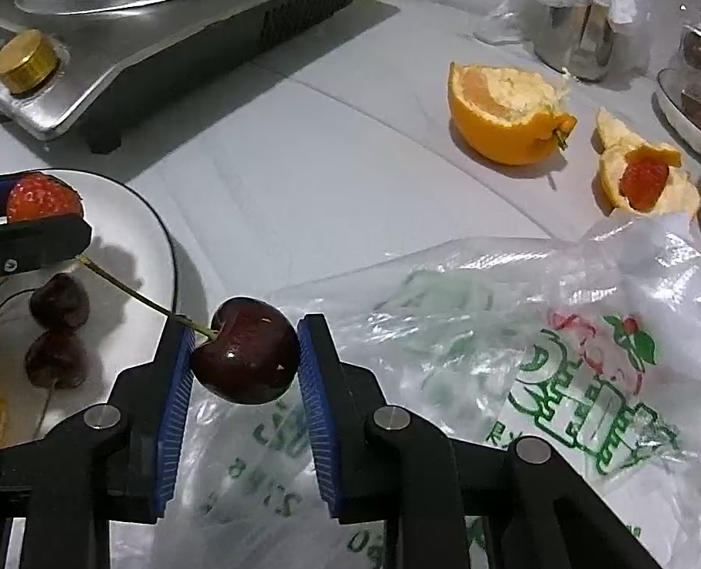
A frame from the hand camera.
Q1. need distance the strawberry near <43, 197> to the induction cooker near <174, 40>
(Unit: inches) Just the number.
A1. 5.5

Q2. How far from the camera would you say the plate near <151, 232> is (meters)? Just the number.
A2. 0.203

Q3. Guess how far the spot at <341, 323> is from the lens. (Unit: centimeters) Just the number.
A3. 18.2

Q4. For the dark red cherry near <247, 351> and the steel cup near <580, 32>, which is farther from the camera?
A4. steel cup

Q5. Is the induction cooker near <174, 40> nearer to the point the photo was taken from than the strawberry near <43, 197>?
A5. no

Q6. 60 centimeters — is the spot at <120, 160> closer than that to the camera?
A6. yes

